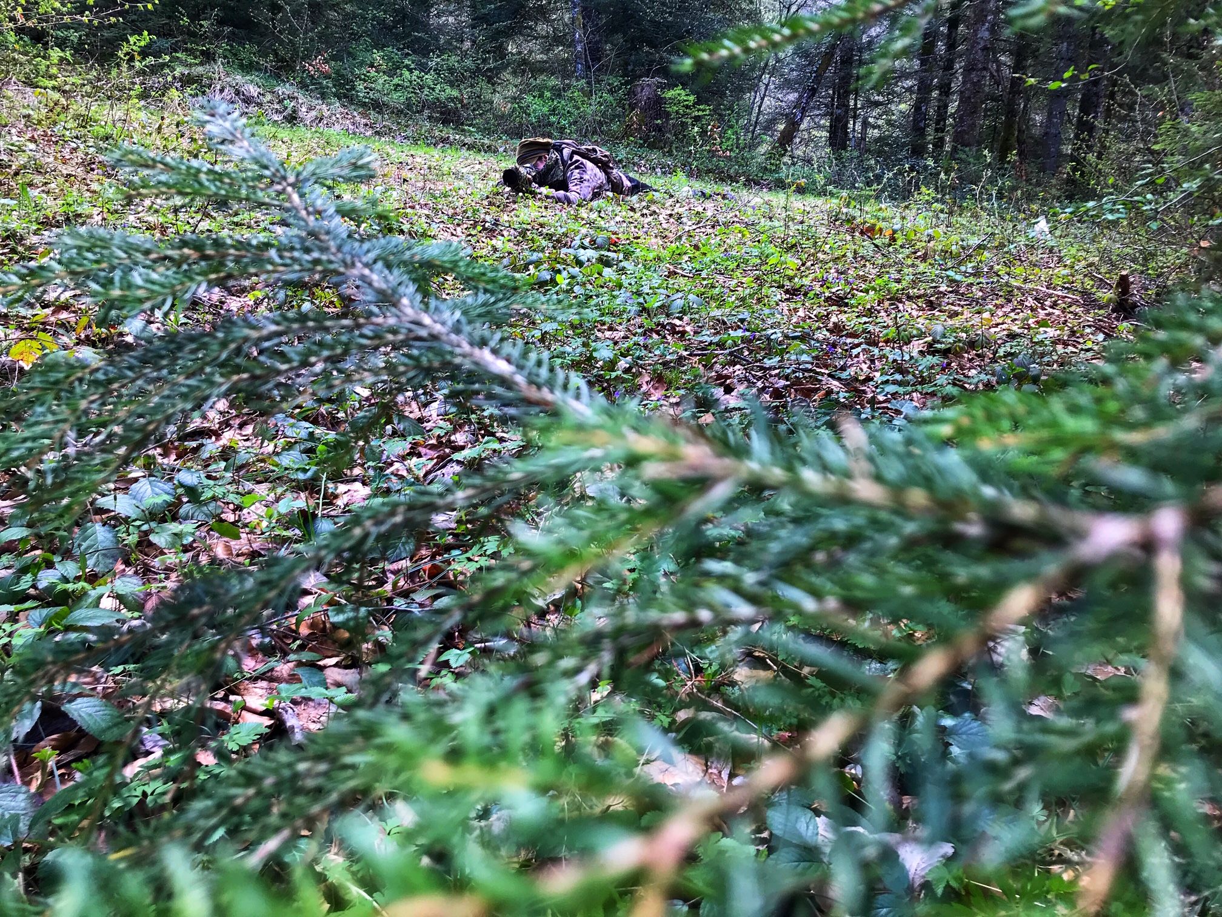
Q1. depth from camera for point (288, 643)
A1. 1.57 metres

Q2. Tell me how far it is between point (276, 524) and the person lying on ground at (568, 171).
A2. 3.52 metres

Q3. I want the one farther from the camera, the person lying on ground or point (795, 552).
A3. the person lying on ground

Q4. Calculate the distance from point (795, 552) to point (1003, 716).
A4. 0.33 metres

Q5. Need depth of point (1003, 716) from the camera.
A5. 0.90 metres

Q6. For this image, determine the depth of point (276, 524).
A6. 1.72 metres

